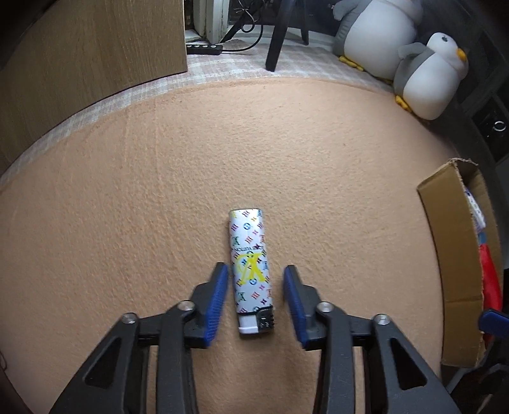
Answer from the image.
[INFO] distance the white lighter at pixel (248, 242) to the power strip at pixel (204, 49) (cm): 31.8
